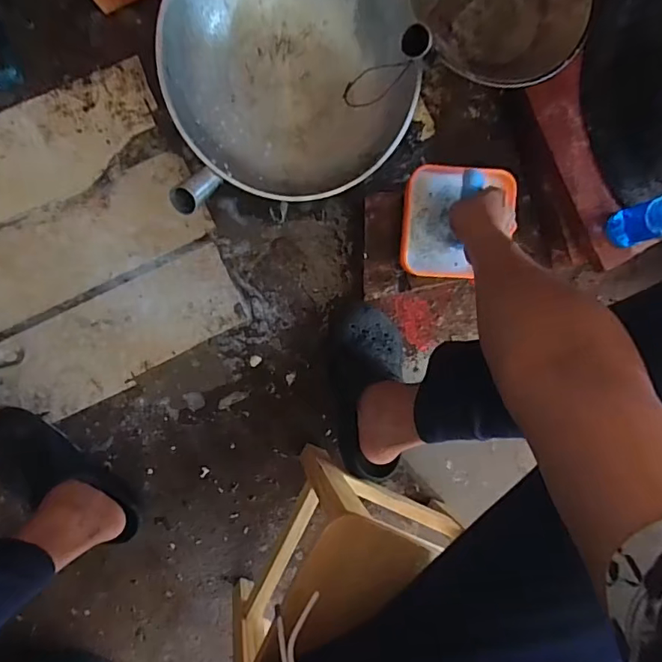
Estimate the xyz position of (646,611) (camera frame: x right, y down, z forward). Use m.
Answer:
(0.130, 0.118, 0.210)

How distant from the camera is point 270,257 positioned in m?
0.76

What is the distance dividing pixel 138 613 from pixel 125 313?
49.5 centimetres

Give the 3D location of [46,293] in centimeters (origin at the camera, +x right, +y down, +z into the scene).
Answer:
(-42.0, -5.2, 68.6)

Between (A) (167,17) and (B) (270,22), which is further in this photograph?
(B) (270,22)

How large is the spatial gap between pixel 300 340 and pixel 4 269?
448 mm

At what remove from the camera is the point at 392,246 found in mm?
754

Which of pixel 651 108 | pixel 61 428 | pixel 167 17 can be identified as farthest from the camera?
pixel 651 108

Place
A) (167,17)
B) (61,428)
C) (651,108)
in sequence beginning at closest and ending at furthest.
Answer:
(167,17) → (61,428) → (651,108)

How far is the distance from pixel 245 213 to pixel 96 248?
228mm

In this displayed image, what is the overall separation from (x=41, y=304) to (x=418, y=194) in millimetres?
563

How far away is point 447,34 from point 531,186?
25.2cm

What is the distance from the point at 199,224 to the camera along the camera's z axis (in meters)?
0.73

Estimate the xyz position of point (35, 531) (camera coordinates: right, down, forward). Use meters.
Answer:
(-0.365, 0.248, 0.551)

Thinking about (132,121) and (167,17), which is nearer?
(167,17)

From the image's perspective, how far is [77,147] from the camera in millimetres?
692

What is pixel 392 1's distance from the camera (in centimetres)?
66.6

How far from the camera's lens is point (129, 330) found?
72.2 cm

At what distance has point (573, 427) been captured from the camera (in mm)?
294

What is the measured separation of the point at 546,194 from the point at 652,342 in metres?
0.40

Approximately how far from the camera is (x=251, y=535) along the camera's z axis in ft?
2.54

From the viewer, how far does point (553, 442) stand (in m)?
0.31

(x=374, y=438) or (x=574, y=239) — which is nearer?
(x=374, y=438)
